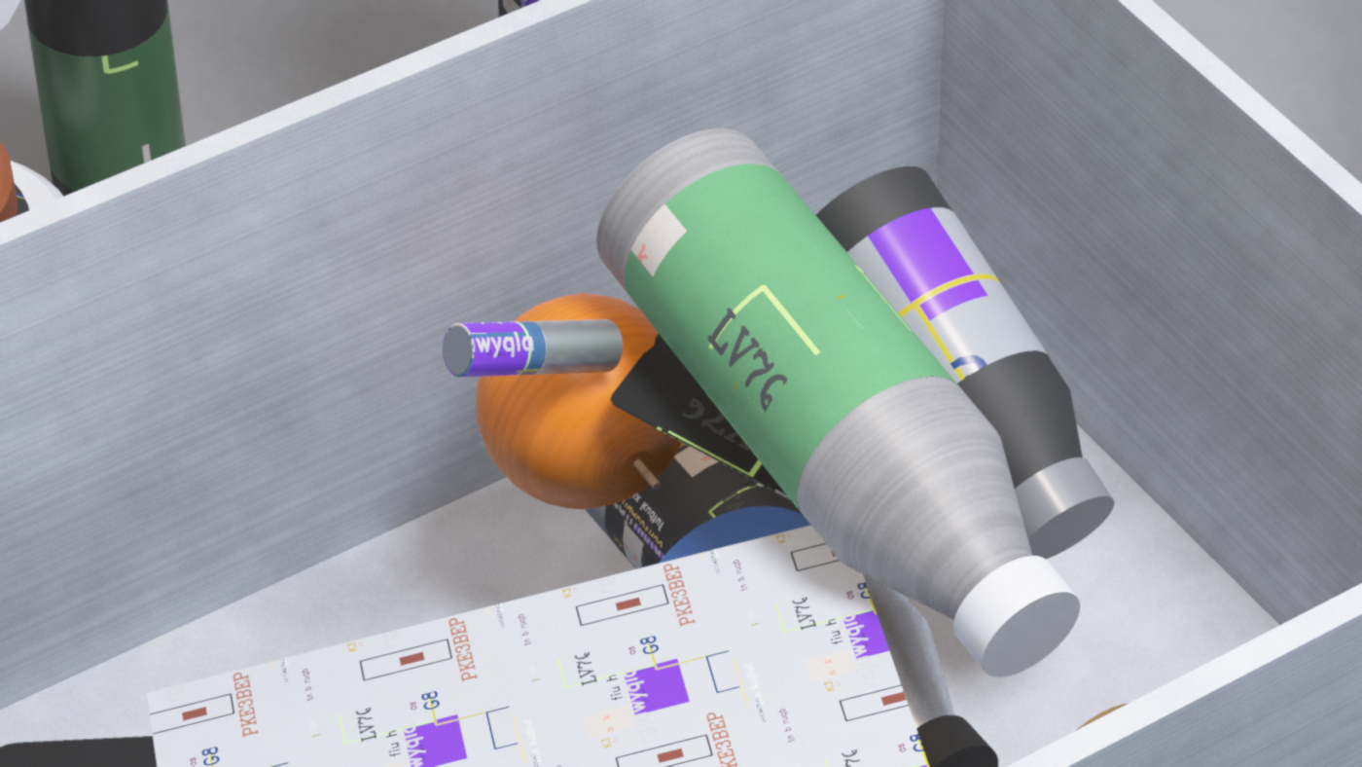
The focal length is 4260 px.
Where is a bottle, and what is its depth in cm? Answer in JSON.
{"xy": [975, 345], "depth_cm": 114.9}
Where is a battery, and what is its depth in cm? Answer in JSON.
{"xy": [532, 347], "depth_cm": 113.2}
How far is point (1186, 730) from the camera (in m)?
0.99
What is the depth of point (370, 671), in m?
1.11
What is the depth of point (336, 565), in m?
1.25
